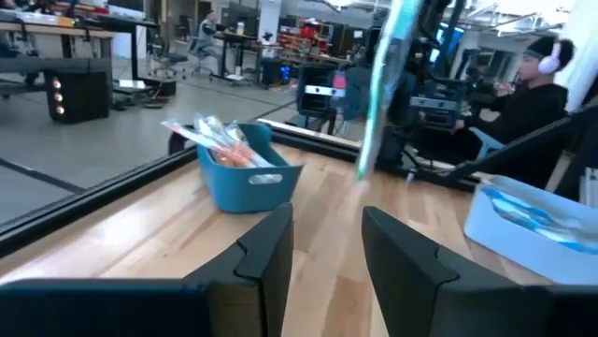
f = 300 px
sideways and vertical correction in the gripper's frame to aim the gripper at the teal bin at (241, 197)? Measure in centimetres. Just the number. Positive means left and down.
[+9.5, +12.5]
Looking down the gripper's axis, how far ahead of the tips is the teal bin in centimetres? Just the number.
29.2
